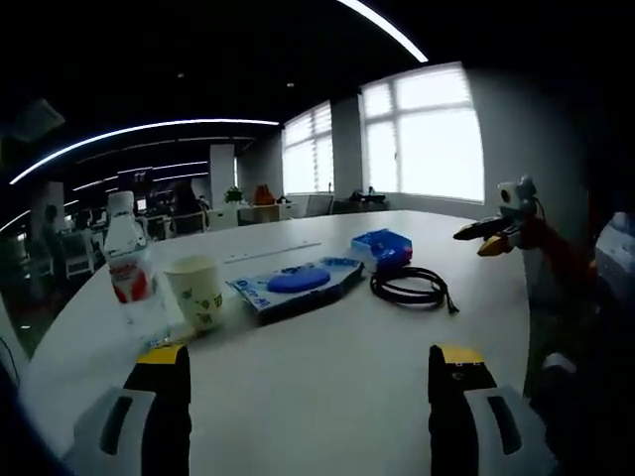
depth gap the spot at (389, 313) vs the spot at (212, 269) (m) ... 0.041
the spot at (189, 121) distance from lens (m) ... 3.010
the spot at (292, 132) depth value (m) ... 4.348
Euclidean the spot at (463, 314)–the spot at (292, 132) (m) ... 5.089
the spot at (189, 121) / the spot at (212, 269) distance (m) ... 4.480
